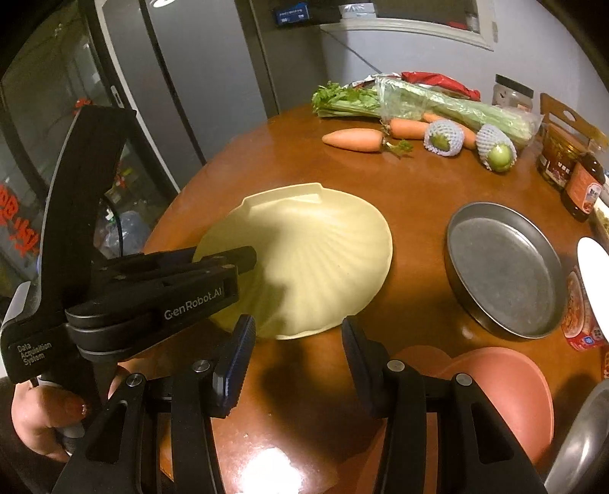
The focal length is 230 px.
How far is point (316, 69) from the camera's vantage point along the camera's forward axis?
0.92 m

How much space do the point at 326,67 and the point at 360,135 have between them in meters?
1.17

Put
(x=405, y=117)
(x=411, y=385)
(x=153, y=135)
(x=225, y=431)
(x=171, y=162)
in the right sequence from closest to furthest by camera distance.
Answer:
(x=411, y=385), (x=225, y=431), (x=405, y=117), (x=153, y=135), (x=171, y=162)

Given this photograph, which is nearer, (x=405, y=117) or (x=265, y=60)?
(x=405, y=117)

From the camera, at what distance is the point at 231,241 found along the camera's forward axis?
19.4cm

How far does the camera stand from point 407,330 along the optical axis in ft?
0.47

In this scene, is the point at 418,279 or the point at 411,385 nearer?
the point at 411,385

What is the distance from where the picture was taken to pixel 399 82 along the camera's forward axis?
0.26 metres

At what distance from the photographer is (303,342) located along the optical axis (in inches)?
5.96

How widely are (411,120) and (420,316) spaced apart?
315 mm

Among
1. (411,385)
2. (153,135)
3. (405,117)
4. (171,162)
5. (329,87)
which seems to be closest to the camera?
(411,385)

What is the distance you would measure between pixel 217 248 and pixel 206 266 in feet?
0.24

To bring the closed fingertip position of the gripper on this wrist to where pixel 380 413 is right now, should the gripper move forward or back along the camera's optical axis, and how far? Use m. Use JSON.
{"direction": "back", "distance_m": 0.067}

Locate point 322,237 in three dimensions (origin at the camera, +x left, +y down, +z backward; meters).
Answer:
(-0.018, -0.018, -0.193)

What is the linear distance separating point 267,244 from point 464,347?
17.4cm

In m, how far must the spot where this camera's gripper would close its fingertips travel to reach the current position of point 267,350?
0.04

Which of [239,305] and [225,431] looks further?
[239,305]

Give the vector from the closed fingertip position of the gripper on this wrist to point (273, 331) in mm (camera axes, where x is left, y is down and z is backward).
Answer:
(19, 11, -20)

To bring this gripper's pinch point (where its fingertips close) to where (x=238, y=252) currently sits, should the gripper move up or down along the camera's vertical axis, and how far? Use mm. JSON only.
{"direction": "up", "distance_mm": 42}

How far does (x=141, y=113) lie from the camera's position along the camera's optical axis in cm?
94.7

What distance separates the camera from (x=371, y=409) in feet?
0.21

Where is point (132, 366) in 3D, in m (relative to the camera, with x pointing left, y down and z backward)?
(0.151, 0.096, -0.154)

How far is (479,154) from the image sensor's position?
0.23 meters

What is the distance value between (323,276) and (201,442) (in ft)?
0.46

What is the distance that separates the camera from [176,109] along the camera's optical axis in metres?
0.84

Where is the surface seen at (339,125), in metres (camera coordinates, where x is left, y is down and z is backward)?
(-0.067, -0.234, -0.358)

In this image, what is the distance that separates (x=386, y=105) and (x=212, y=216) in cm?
31.1
